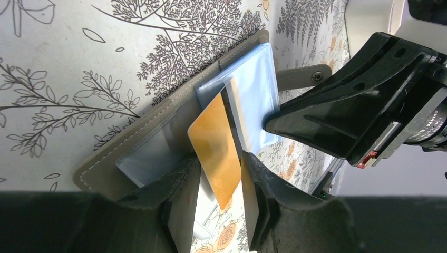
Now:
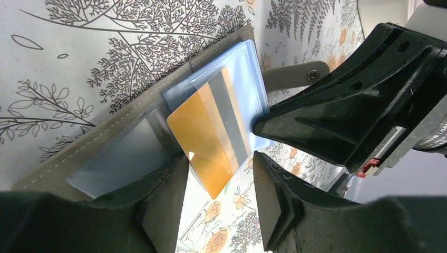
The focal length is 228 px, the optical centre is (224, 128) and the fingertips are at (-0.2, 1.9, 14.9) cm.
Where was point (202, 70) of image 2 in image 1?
[230, 69]
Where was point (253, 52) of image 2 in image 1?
[270, 55]
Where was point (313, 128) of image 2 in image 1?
[319, 125]
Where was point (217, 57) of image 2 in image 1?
[242, 57]
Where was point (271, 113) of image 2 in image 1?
[281, 111]
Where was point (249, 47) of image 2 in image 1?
[268, 50]
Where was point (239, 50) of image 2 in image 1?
[261, 52]
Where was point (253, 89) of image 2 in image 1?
[267, 89]
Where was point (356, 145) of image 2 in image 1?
[357, 139]
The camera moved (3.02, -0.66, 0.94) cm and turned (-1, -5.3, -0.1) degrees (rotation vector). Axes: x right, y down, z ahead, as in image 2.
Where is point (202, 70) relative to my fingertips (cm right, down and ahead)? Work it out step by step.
Match in image 1: (230, 69)
Lens distortion: small
Corrected for the turn = (230, 69) rotated by (1, 5.3, 0.1) degrees = (251, 64)
Parallax in x = 251 - 202 = 49 px
Pixels from centre = 251 - 224 = 27 px
Depth = (focal length * move right - pixels from centre * move ahead) / parallax = (228 * 3.02 - 27 * 0.94) / 49 = (688.56 - 25.38) / 49 = 663.18 / 49 = 13.5 cm
Right of the camera = (x - centre x) * depth / focal length = (202 - 224) * 13.5 / 228 = -1.3 cm
Down from the camera = (y - centre y) * depth / focal length = (70 - 128) * 13.5 / 228 = -3.4 cm
From the fingertips = (right, down, depth) - fingertips = (-1.3, -3.4, 13.5) - (-0.2, 1.9, 14.9) = (-1.1, -5.3, -1.4) cm
Between the fingers? no
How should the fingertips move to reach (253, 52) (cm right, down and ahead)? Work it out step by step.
Match in image 1: (270, 55)
Lens distortion: small
Corrected for the turn = (270, 55) rotated by (1, 5.3, 0.1) degrees = (293, 49)
Parallax in x = 293 - 253 = 40 px
Pixels from centre = 293 - 224 = 69 px
Depth = (focal length * move right - pixels from centre * move ahead) / parallax = (228 * 3.02 - 69 * 0.94) / 40 = (688.56 - 64.86) / 40 = 623.7 / 40 = 15.6 cm
Right of the camera = (x - centre x) * depth / focal length = (253 - 224) * 15.6 / 228 = 2.0 cm
Down from the camera = (y - centre y) * depth / focal length = (52 - 128) * 15.6 / 228 = -5.2 cm
From the fingertips = (right, down, depth) - fingertips = (2.0, -5.2, 15.6) - (-0.2, 1.9, 14.9) = (2.2, -7.1, 0.7) cm
Between the fingers? no
